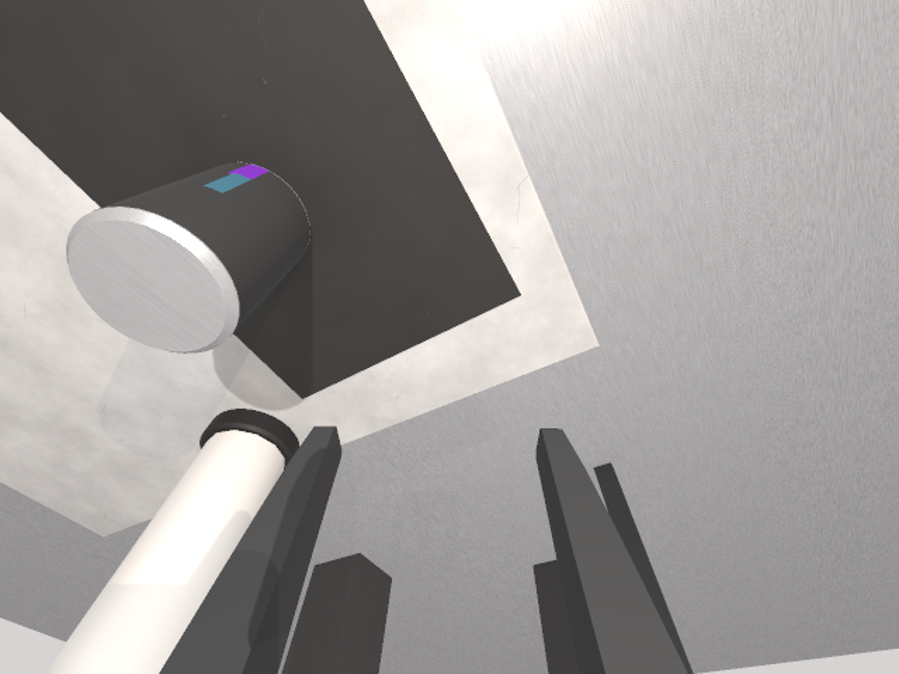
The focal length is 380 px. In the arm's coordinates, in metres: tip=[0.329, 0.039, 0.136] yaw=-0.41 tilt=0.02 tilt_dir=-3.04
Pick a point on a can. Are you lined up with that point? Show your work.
Can: pixel (188, 256)
Where the gripper would land: (450, 263)
Gap right in the picture ~ -0.108 m
Gap up in the picture ~ 0.050 m
Picture right, in the arm's axes = (cos(yaw), sin(yaw)) = (cos(-0.41), sin(-0.41)) = (0.917, -0.399)
Picture up, in the arm's axes = (-sin(yaw), cos(yaw)) = (0.399, 0.917)
Move = gap right * picture right + gap up * picture up = -0.108 * (0.917, -0.399) + 0.050 * (0.399, 0.917) = (-0.079, 0.089) m
New position = tip + move = (0.329, 0.039) + (-0.079, 0.089) = (0.250, 0.128) m
Length of the move = sqrt((-0.079)**2 + 0.089**2) = 0.119 m
Lined up (within 0.02 m)? 0.119 >= 0.02, so no
